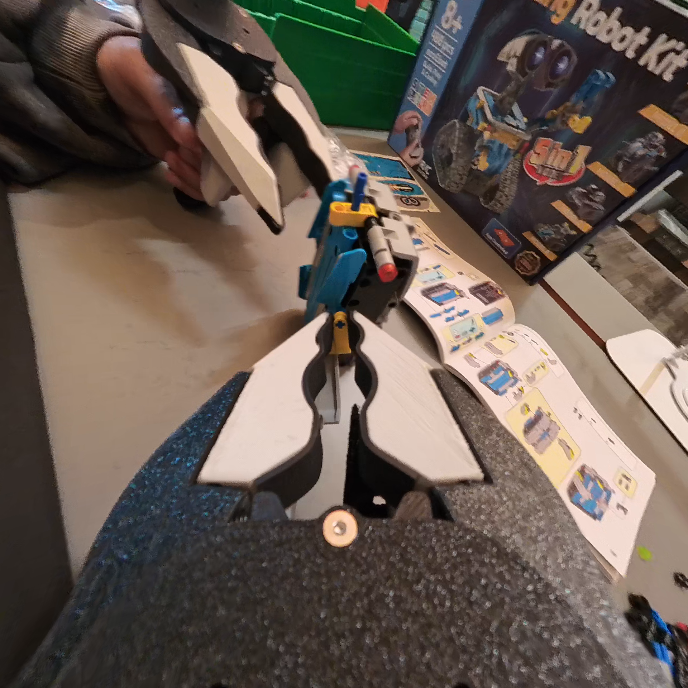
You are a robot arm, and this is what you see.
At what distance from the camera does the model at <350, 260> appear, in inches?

roughly 5.1 in

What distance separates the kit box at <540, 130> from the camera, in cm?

roughly 31.0 cm

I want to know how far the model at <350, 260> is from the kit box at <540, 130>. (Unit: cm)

roughly 33.5 cm

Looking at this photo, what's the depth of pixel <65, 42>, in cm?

roughly 18.6 cm

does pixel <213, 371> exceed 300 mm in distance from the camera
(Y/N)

N

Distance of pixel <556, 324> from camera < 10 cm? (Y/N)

N

